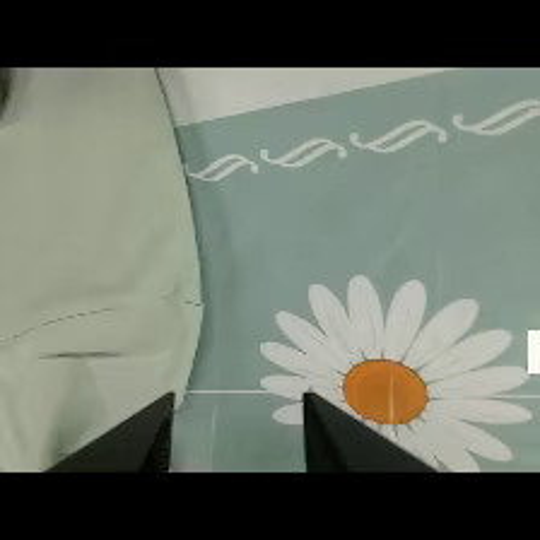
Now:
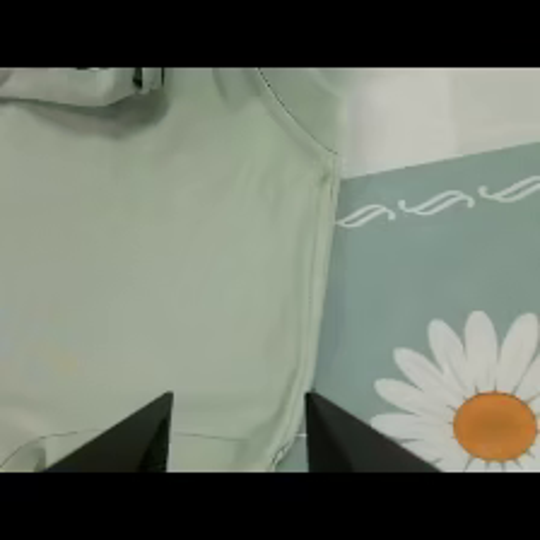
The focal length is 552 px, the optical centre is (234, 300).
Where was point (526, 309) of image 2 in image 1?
[411, 277]
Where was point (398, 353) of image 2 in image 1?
[281, 316]
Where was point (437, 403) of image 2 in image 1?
[325, 368]
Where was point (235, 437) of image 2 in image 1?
[136, 389]
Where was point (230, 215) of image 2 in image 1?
[79, 166]
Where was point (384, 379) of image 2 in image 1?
[269, 343]
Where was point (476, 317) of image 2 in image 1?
[357, 282]
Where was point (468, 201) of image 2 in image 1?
[339, 150]
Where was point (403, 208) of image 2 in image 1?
[267, 159]
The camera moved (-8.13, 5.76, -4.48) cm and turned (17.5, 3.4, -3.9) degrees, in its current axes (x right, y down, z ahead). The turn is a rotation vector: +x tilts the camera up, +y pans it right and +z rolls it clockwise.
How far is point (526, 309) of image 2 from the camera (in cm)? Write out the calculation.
In image 1: (411, 277)
Lens distortion: small
Without the rotation = (411, 277) rotated by (-17.5, -3.4, 3.9) degrees = (377, 459)
Parallax in y = 459 − 309 = 150 px
Pixels from centre = 459 − 300 = 159 px
Depth = (focal length × move down − pixels from centre × move ahead) ÷ parallax = (552 × 5.76 − 159 × (-4.48)) ÷ 150 = (3179.52 − (-712.32)) ÷ 150 = 3891.84 ÷ 150 = 25.9 cm
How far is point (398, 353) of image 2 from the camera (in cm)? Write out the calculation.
In image 1: (281, 316)
Lens distortion: small
Without the rotation = (281, 316) rotated by (-17.5, -3.4, 3.9) degrees = (242, 494)
Parallax in x = 242 − 398 = -156 px
Pixels from centre = 242 − 234 = 8 px
Depth = (focal length × move right − pixels from centre × move ahead) ÷ parallax = (552 × (-8.13) − 8 × (-4.48)) ÷ (-156) = (-4487.76 − (-35.84)) ÷ (-156) = -4451.92 ÷ (-156) = 28.5 cm
